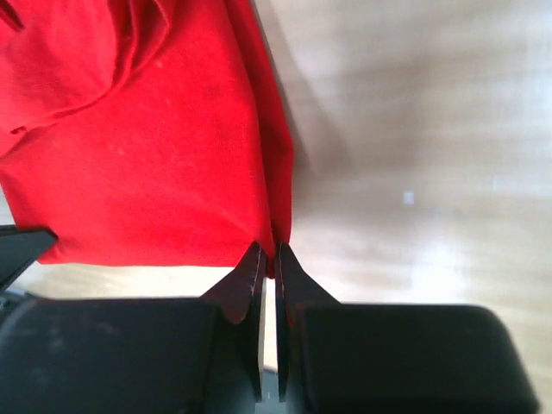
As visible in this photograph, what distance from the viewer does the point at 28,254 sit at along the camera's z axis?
24.7cm

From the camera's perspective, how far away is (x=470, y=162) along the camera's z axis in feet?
0.390

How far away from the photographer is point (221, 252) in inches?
7.36

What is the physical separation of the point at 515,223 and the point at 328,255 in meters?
0.082

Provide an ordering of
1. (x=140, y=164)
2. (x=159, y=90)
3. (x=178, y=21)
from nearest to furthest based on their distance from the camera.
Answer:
(x=178, y=21) → (x=159, y=90) → (x=140, y=164)

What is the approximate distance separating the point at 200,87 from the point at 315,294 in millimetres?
105

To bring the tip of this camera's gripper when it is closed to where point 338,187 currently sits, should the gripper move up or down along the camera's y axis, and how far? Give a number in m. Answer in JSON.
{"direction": "up", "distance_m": 0.026}

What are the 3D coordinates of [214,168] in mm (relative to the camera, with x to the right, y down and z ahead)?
(-30, -18, 164)

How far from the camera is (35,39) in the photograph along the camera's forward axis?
0.541 ft

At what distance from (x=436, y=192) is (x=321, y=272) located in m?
0.077

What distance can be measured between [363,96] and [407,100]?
0.051 ft

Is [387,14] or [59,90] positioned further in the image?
[59,90]

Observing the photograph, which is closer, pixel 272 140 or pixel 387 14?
pixel 387 14

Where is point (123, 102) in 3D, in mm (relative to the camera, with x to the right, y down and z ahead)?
(-77, -53, 169)

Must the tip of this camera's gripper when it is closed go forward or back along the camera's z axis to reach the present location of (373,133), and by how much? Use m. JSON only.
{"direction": "back", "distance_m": 0.021}

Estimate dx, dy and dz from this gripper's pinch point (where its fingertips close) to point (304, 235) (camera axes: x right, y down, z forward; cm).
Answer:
(1.7, -0.3, 2.4)

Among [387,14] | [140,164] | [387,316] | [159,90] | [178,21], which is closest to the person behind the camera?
[387,316]

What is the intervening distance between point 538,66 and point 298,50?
75 mm

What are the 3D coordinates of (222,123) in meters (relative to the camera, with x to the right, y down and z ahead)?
(-0.024, -0.037, 0.151)

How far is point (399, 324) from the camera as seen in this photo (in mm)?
33

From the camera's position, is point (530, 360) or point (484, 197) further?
point (530, 360)

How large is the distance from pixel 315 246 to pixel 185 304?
14.3 centimetres

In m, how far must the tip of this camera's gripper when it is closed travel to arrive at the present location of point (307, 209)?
0.028

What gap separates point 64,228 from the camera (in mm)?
249

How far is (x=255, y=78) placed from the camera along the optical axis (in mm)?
135

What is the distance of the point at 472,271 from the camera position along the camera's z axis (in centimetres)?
14.2

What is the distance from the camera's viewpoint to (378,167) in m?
0.135
